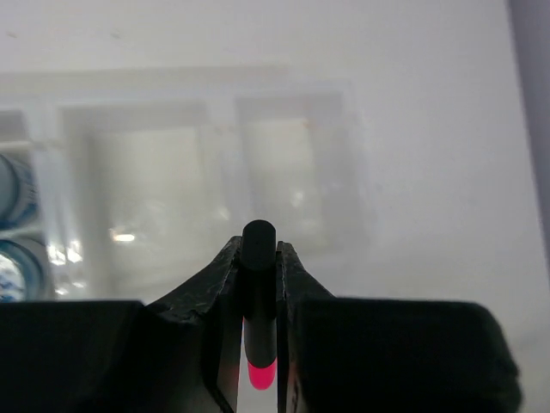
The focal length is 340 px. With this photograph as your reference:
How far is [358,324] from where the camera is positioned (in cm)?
3.2

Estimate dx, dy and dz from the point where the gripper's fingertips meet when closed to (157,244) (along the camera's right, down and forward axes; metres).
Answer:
(-0.101, 0.015, 0.159)

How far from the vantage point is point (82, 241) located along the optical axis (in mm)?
272

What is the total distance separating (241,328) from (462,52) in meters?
0.475

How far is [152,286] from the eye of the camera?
0.306 meters

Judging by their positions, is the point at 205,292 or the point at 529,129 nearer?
the point at 205,292

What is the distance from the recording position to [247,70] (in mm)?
342

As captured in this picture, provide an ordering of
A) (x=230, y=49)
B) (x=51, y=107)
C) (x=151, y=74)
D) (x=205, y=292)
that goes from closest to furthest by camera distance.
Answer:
(x=205, y=292), (x=51, y=107), (x=151, y=74), (x=230, y=49)

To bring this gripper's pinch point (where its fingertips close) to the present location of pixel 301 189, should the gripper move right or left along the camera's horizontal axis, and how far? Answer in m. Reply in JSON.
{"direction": "right", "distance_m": 0.034}

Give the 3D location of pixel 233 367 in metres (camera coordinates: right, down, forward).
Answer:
(-0.012, 0.047, 0.100)

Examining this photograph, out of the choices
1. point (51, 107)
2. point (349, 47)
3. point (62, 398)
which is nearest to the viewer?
point (62, 398)

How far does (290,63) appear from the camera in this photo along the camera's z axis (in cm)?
35.7

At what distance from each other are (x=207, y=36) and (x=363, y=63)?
0.177 metres

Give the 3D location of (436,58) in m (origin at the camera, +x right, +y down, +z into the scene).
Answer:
(0.204, -0.190, 0.420)

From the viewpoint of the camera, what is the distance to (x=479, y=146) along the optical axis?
1.432ft

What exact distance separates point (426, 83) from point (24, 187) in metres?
0.428

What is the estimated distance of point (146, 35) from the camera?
313 mm

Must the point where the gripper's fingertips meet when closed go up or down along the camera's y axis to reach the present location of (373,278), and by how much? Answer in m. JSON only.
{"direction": "down", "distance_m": 0.060}

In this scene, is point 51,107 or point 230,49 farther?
point 230,49

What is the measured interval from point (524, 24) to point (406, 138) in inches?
10.91

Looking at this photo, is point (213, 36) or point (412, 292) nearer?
point (213, 36)

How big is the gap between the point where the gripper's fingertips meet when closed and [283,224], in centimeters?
19.8

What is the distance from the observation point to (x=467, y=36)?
1.436ft

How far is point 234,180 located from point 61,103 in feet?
0.535

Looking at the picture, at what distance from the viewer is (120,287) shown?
0.296 meters

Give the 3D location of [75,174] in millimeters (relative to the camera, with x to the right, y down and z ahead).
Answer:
(-168, -30, 281)
